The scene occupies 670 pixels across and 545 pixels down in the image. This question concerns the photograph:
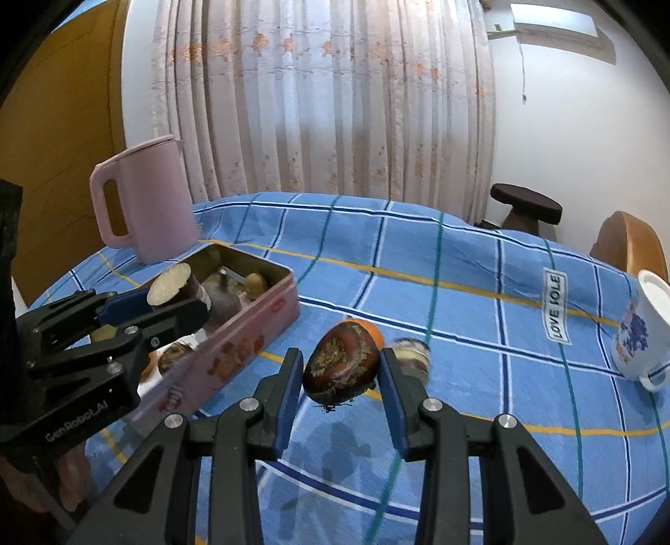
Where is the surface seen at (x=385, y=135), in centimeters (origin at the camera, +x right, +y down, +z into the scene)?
(24.9, -79.8, 115.0)

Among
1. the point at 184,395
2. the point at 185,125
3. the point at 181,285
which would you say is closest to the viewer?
the point at 181,285

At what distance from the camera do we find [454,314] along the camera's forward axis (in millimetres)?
242

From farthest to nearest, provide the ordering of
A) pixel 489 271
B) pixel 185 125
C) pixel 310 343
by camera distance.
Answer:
pixel 185 125, pixel 489 271, pixel 310 343

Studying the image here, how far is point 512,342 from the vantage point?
0.671 ft

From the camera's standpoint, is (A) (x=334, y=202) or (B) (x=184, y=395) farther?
(A) (x=334, y=202)

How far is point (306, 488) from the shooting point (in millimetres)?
122

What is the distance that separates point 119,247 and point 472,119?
86.55 inches

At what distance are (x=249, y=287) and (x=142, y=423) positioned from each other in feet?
0.576

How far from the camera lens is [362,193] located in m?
1.384

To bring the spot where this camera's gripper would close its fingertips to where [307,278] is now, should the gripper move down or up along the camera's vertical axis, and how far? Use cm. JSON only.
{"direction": "up", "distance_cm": 4.8}

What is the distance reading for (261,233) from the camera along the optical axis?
38.6 cm

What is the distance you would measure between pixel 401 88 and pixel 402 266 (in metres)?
1.346

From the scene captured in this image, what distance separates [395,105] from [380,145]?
0.920 ft

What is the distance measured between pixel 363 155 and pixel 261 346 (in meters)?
1.288

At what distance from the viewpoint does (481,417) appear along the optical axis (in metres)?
0.150

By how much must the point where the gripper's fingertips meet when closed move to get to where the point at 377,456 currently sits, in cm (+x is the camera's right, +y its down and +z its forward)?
(2.5, 7.1, 1.0)

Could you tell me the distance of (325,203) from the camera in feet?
1.197

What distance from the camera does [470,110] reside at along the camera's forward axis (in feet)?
4.640

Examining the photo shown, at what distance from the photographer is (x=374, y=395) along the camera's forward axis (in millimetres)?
178

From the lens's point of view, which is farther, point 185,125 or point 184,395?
point 185,125

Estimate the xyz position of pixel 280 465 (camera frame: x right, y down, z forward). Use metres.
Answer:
(-0.037, 0.113, 0.133)

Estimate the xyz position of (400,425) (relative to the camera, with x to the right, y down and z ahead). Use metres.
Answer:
(0.020, 0.043, 0.072)

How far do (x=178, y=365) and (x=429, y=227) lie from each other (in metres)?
0.296

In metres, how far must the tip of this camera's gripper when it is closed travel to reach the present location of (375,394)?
0.070

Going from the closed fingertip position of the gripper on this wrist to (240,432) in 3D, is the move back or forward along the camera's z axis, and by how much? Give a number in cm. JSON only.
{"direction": "back", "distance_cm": 6.5}

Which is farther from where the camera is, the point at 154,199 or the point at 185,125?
the point at 185,125
